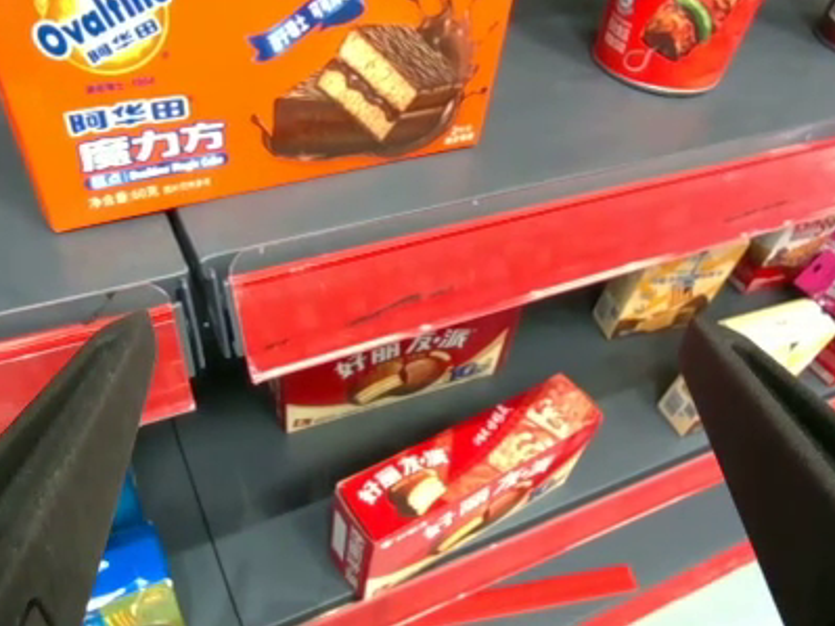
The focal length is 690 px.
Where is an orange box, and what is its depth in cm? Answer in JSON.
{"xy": [197, 93], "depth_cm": 22.6}
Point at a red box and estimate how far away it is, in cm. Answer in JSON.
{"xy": [415, 505], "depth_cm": 52.8}
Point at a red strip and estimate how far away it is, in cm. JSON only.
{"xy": [536, 589], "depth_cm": 92.9}
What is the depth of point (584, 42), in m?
0.37
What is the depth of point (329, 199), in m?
0.26
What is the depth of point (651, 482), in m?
0.71
